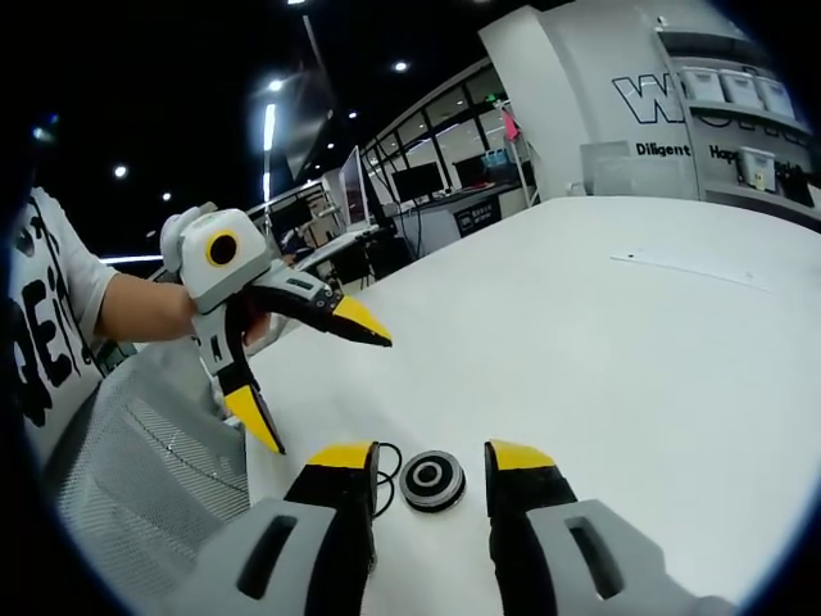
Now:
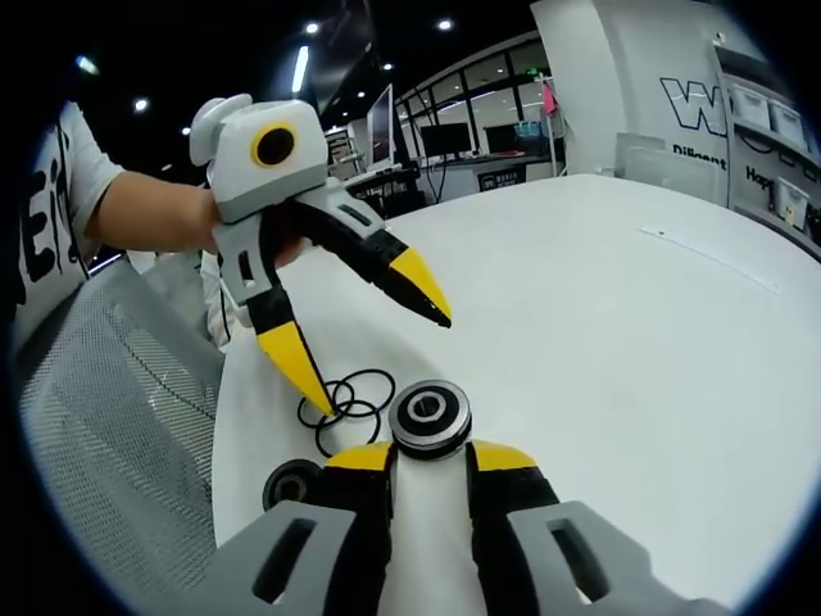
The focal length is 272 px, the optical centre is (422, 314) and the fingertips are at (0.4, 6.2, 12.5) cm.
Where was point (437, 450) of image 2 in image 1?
[440, 506]
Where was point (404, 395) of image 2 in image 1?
[409, 466]
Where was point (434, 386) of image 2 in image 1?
[432, 456]
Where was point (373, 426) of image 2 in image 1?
[389, 491]
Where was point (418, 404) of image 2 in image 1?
[421, 473]
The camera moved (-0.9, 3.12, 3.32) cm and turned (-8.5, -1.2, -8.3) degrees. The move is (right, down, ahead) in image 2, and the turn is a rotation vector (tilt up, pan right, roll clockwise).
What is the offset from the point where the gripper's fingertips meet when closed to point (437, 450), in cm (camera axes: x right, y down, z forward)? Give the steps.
Match in image 1: (440, 506)
Lens distortion: too large to triangulate
Estimated depth ≈ 11.8 cm
Right of the camera ≈ 0.7 cm
Down from the camera ≈ 6.5 cm
From the fingertips = (right, down, depth) - fingertips = (0.7, 6.5, 11.8) - (0.4, 6.2, 12.5) = (0.3, 0.3, -0.7) cm
Between the fingers? yes
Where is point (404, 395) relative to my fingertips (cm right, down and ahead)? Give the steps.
Match in image 1: (409, 466)
Lens distortion: too large to triangulate
Estimated depth ≈ 14.0 cm
Right of the camera = (x - centre x) · depth / focal length = (404 - 422) · 14.0 / 272 = -0.9 cm
Down from the camera = (y - centre y) · depth / focal length = (395 - 314) · 14.0 / 272 = 4.2 cm
From the fingertips = (right, down, depth) - fingertips = (-0.9, 4.2, 14.0) - (0.4, 6.2, 12.5) = (-1.3, -2.0, 1.5) cm
Between the fingers? no
